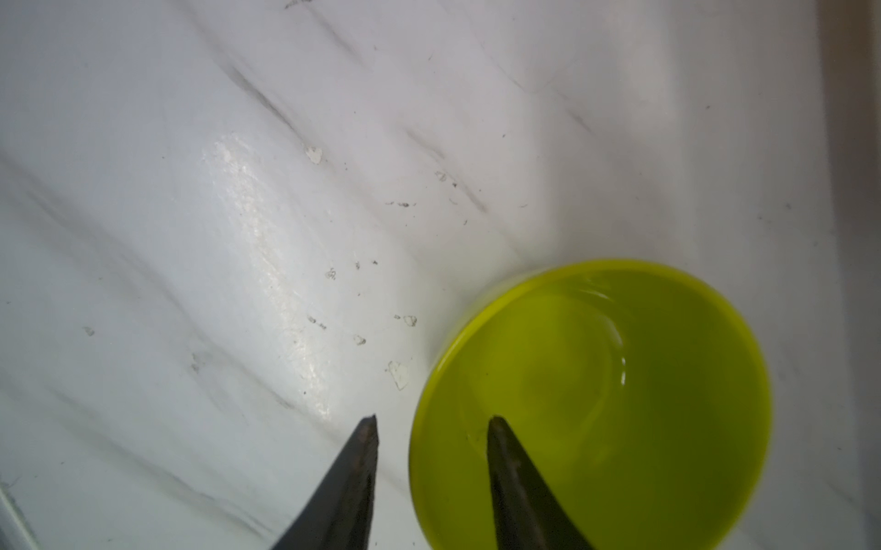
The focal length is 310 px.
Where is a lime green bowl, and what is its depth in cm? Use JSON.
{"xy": [613, 358], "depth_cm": 13.5}
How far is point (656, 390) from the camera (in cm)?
12.3
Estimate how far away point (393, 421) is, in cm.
14.3
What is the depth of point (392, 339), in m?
0.137
